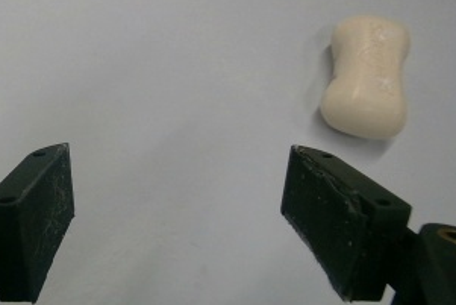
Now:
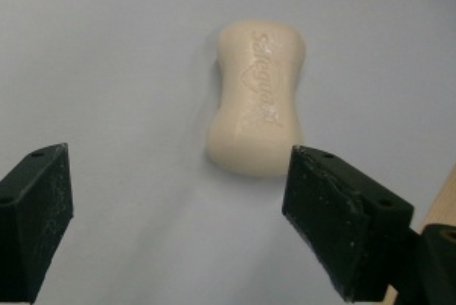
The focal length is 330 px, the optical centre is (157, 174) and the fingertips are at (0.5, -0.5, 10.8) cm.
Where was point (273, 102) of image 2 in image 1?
[386, 76]
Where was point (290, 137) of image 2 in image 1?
[399, 103]
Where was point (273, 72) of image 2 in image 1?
[386, 54]
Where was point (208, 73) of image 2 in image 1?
[319, 56]
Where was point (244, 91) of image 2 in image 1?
[361, 66]
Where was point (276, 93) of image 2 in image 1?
[388, 69]
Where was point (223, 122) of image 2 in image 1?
[340, 87]
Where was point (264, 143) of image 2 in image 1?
[377, 105]
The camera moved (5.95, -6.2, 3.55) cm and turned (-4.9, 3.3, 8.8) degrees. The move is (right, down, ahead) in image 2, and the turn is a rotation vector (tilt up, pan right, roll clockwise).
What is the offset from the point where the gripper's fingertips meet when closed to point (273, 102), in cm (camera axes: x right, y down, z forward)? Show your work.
Match in image 1: (386, 76)
Lens distortion: small
With the camera's turn undone = (386, 76) rotated by (4.9, -3.3, -8.8) degrees = (347, 16)
Shift in y = 16 - 102 = -86 px
Pixels from centre = 16 - 174 = -158 px
Depth = (focal length × move down - pixels from centre × move ahead) / shift = (330 × (-6.2) - (-158) × 3.55) / (-86) = (-2046 - (-560.9)) / (-86) = -1485.1 / (-86) = 17.3 cm
Right of the camera = (x - centre x) × depth / focal length = (273 - 157) × 17.3 / 330 = 6.1 cm
Down from the camera = (y - centre y) × depth / focal length = (102 - 174) × 17.3 / 330 = -3.8 cm
Offset = (right, down, depth) - fingertips = (6.1, -3.8, 17.3) - (0.5, -0.5, 10.8) = (5.6, -3.3, 6.5) cm
Between the fingers? no
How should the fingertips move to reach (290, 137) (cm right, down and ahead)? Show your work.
Match in image 1: (399, 103)
Lens distortion: small
With the camera's turn undone = (399, 103) rotated by (4.9, -3.3, -8.8) degrees = (361, 42)
Shift in y = 42 - 137 = -95 px
Pixels from centre = 42 - 174 = -132 px
Depth = (focal length × move down - pixels from centre × move ahead) / shift = (330 × (-6.2) - (-132) × 3.55) / (-95) = (-2046 - (-468.6)) / (-95) = -1577.4 / (-95) = 16.6 cm
Right of the camera = (x - centre x) × depth / focal length = (290 - 157) × 16.6 / 330 = 6.7 cm
Down from the camera = (y - centre y) × depth / focal length = (137 - 174) × 16.6 / 330 = -1.9 cm
Offset = (right, down, depth) - fingertips = (6.7, -1.9, 16.6) - (0.5, -0.5, 10.8) = (6.2, -1.4, 5.8) cm
Between the fingers? no
